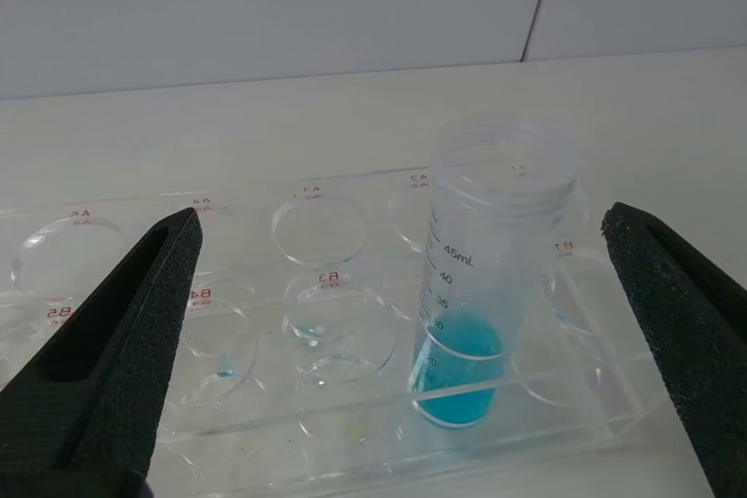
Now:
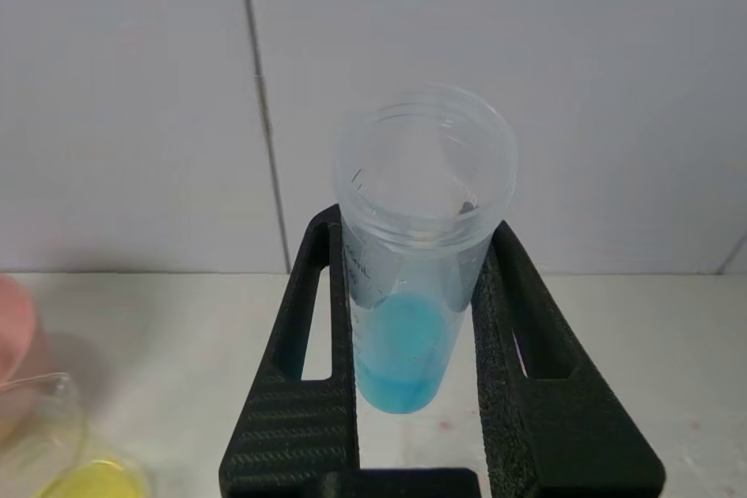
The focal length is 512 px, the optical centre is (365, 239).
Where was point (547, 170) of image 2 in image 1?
out of view
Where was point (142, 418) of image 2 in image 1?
out of view
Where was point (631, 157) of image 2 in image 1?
out of view
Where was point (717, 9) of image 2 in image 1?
out of view
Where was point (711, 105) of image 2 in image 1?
out of view
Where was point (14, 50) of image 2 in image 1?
out of view
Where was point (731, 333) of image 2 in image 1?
[528, 119]
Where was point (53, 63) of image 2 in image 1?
out of view
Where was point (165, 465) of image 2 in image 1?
out of view
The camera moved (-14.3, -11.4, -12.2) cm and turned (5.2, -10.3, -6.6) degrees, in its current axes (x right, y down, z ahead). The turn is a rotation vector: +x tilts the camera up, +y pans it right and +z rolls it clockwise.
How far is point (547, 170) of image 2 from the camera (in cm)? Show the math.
Match in image 1: out of view, so can't triangulate
Depth: about 38.8 cm
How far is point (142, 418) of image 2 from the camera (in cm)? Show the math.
Match in image 1: out of view, so can't triangulate
Depth: about 38.3 cm
